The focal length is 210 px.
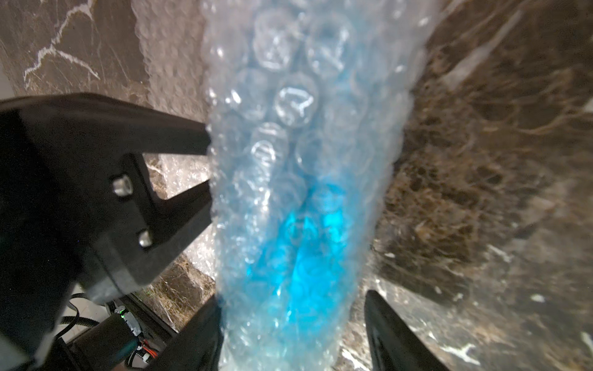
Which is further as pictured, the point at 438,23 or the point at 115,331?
the point at 115,331

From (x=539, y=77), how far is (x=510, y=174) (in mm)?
28

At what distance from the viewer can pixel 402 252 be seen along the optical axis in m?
0.098

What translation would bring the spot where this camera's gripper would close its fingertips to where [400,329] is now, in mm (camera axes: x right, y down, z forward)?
(35, -5, -25)

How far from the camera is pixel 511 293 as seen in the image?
0.266 feet

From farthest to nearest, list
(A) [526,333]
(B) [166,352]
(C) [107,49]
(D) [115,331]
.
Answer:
(D) [115,331] > (C) [107,49] > (A) [526,333] > (B) [166,352]

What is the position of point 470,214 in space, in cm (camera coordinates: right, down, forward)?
(6.8, 1.1, 8.0)

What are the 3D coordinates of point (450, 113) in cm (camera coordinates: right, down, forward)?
(5.6, -2.4, 7.5)

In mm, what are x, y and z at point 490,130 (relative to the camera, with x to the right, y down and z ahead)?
(67, -17, 71)

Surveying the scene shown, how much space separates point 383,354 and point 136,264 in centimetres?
9.9

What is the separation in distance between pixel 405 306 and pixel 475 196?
61 mm

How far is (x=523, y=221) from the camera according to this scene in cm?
7.3

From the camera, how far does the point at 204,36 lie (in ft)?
0.386

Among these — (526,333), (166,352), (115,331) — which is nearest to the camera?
(166,352)

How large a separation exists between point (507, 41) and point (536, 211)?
53 millimetres

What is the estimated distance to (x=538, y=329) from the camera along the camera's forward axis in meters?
0.080

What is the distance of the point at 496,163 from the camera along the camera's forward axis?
0.238 ft

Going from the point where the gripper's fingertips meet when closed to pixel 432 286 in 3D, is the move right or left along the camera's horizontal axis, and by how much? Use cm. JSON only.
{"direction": "right", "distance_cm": 6.2}

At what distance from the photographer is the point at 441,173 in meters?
0.081

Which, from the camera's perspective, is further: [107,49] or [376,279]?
[107,49]

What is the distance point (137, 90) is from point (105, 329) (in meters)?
0.337

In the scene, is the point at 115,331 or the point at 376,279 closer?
the point at 376,279

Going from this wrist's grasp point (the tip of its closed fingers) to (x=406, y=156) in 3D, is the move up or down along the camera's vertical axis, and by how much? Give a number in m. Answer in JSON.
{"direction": "up", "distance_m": 0.061}

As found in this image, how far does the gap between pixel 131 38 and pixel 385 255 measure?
0.214 metres

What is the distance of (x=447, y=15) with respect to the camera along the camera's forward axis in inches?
2.68

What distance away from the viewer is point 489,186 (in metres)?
0.075

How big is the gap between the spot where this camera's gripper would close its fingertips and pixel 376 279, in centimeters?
4.4
